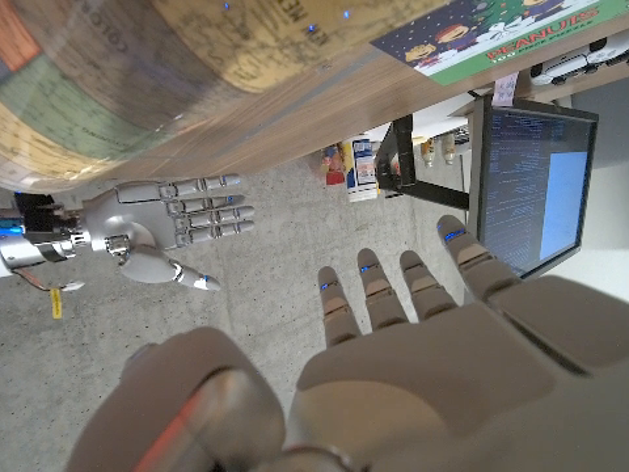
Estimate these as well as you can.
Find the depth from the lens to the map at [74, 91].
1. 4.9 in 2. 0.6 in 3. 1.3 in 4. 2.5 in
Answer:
1
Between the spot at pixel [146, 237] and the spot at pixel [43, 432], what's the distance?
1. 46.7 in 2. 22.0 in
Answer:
2
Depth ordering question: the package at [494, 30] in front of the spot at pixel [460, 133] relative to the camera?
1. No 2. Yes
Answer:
2
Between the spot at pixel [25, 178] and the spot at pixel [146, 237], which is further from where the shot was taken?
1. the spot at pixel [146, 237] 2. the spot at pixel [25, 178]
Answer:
1
